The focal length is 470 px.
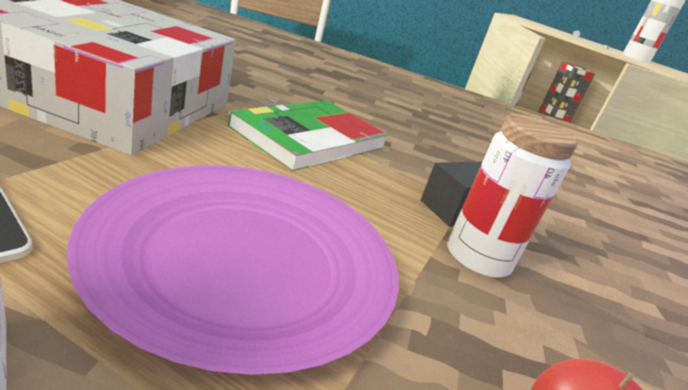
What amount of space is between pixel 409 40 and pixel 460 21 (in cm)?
30.2

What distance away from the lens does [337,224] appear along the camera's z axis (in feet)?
1.381

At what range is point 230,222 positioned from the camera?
1.304 feet

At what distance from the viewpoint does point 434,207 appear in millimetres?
513

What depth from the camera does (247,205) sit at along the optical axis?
0.423 m

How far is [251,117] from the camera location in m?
0.560

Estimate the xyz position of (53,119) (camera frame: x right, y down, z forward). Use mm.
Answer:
(-282, -74, 460)

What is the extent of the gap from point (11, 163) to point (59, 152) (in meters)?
0.041

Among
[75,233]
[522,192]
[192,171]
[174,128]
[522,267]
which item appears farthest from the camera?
[174,128]

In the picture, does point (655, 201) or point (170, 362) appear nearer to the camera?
point (170, 362)

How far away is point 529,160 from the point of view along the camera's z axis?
1.223ft

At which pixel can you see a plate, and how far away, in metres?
(232, 269), 0.348 metres

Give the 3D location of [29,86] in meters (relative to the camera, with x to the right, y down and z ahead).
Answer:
(-0.300, -0.103, 0.451)

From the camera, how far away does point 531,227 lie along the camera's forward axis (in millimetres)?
406

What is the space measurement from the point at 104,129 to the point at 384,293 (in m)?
0.309

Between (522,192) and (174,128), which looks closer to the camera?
(522,192)

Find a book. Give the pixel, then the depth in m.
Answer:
(306, 132), 0.563 m

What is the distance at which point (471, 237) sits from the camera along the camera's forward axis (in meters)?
0.419

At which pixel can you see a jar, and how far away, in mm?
[510,194], 388 mm

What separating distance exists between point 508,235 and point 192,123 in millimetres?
370
